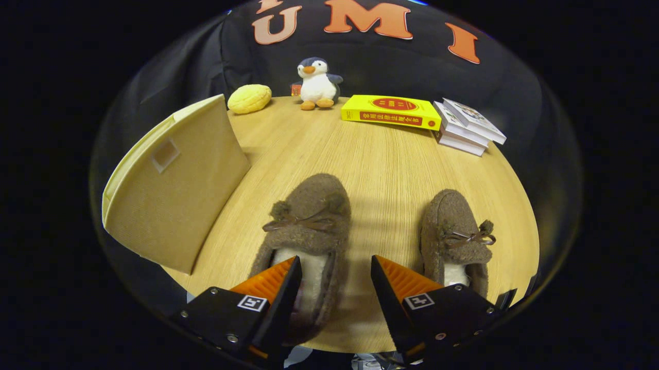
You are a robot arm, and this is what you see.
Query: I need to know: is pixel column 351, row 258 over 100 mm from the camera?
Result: yes
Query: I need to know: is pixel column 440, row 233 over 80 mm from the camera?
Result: yes
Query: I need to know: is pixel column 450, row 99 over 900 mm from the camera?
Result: no
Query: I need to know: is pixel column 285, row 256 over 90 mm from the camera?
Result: yes
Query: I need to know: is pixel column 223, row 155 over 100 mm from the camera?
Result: yes
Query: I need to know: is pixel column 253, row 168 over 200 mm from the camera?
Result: yes
